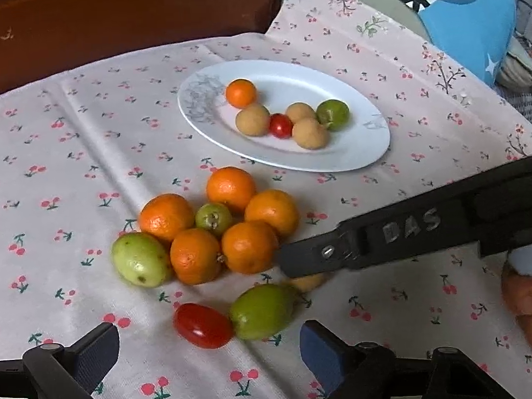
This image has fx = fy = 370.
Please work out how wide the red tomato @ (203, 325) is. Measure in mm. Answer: about 21 mm
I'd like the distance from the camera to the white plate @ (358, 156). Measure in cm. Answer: about 28.7 cm
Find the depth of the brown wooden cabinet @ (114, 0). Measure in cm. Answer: about 34.2 cm
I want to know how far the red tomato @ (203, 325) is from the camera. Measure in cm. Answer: about 18.0 cm
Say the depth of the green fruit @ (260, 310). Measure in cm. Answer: about 18.2 cm
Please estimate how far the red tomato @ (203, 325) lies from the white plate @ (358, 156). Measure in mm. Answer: about 202 mm
